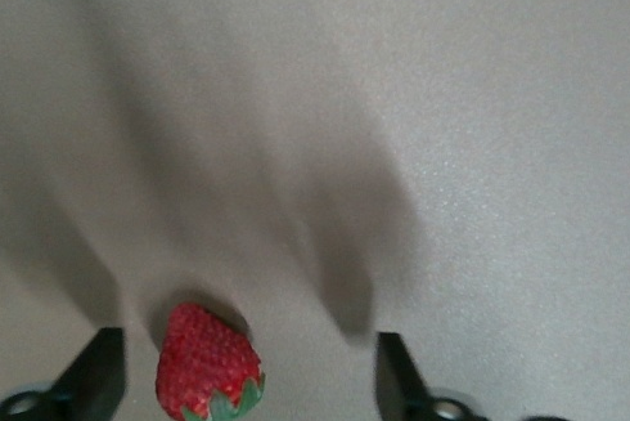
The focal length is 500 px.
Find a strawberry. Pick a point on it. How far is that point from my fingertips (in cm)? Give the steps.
Where the fingertips would meet: at (250, 367), depth ≈ 16.4 cm
Strawberry: at (210, 376), depth ≈ 13.8 cm
Forward = object depth - fingertip depth = 13.8 - 16.4 = -2.6 cm
Right of the fingertips ≈ -1.0 cm
Down from the fingertips ≈ -0.7 cm
Total distance = sqrt(forward^2 + right^2 + down^2) = sqrt((-2.6)^2 + (-1.0)^2 + (-0.7)^2) = 2.9 cm
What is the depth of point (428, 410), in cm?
11.1
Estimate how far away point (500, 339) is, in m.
0.157
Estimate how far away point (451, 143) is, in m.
0.140
